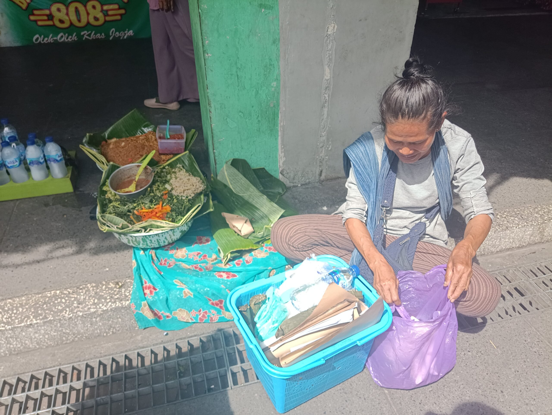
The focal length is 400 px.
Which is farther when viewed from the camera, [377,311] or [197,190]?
[197,190]

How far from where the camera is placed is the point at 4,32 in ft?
18.9

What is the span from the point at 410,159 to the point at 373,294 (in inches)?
26.0

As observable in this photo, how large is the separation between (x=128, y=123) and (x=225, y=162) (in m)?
0.99

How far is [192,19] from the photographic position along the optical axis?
8.51 ft

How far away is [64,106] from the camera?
4234mm

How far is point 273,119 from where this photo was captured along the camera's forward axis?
277cm

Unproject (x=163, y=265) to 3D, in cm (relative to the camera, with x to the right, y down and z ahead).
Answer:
(-68, 35, 241)

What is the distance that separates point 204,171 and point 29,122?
2016 mm

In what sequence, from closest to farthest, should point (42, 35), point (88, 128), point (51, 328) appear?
point (51, 328), point (88, 128), point (42, 35)

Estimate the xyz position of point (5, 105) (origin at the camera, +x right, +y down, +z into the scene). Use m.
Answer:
(-2.89, -1.08, 4.23)

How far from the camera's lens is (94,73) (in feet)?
16.6

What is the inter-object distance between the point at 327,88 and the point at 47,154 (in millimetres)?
2015

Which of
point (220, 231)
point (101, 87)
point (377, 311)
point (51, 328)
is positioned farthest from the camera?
point (101, 87)

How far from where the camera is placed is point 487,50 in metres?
6.05

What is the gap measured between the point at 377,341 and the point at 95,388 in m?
1.42

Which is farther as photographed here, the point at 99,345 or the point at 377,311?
the point at 99,345

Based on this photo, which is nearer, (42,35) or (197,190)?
(197,190)

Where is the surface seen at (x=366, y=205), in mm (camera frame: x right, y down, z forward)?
(476, -13, 2094)

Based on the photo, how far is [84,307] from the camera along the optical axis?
2186 millimetres

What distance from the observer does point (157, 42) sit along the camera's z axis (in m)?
3.93

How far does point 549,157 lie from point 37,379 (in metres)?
4.12

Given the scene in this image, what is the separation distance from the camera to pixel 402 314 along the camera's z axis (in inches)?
71.7
